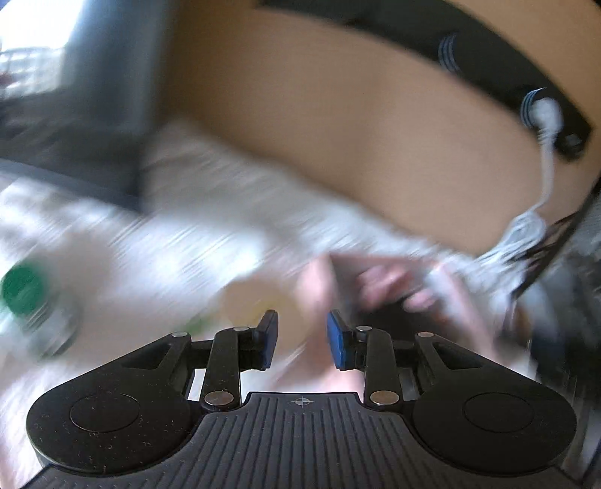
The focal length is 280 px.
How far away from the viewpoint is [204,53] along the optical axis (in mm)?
239

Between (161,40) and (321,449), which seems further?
(161,40)

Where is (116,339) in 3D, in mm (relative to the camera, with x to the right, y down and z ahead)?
(-175, 84, 214)

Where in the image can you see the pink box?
(319, 286)

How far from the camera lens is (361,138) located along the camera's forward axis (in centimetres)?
30.0

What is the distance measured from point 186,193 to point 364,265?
20.9 centimetres

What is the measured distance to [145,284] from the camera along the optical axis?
0.261 m

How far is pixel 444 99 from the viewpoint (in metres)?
0.249

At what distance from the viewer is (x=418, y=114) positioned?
26.8 centimetres

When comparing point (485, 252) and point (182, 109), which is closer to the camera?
point (182, 109)

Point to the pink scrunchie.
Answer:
[391,286]

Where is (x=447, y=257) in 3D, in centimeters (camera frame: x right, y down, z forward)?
(20.1, 1.0, 35.1)

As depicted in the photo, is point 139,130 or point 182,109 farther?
point 182,109

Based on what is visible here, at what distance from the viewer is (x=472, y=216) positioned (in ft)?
1.136

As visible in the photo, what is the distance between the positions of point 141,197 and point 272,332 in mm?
193

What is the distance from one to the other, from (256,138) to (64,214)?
0.800 feet

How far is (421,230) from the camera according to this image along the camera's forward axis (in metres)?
0.376

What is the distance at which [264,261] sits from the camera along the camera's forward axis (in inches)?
11.43

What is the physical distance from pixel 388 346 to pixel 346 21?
0.289 metres

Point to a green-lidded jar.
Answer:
(23, 290)
